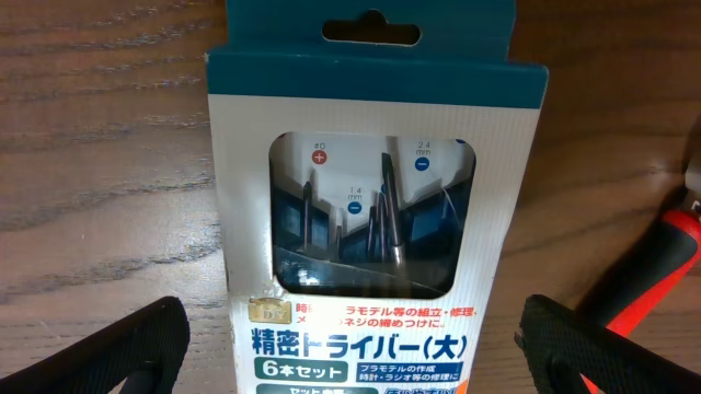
Operator: How far is point <554, 108> from me, looking through this camera?
Robot: ~0.104 meters
Operator: How far is point <279, 264> from me, looking through this camera?
Robot: ~0.096 meters
Operator: How far is point <429, 85> from me, looking through this camera?
Robot: ~0.077 meters
Operator: How far is point <630, 66> from me, looking through this camera?
Robot: ~0.100 meters
Operator: How far is point <589, 27> from me, looking through this camera?
Robot: ~0.096 meters
